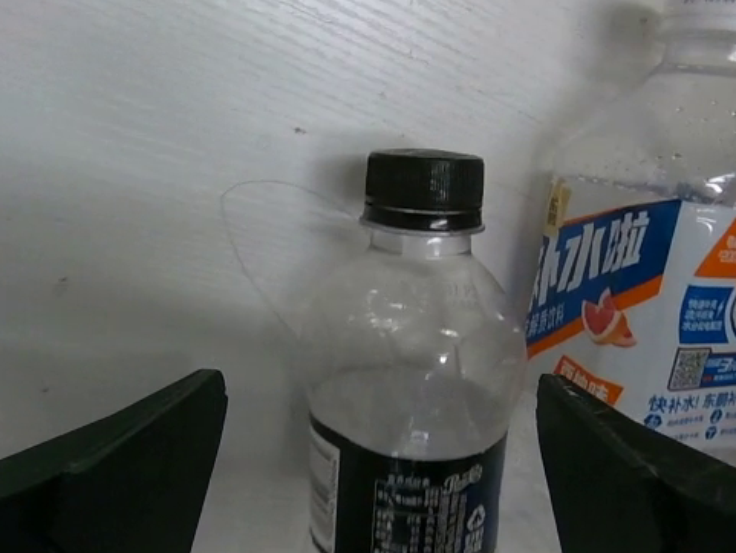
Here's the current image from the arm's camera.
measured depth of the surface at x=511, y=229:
19.8 centimetres
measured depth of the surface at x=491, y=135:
18.7 centimetres
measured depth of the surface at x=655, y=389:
15.4 centimetres
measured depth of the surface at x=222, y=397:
15.2 centimetres
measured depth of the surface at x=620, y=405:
15.9 centimetres
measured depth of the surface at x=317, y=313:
16.6 centimetres
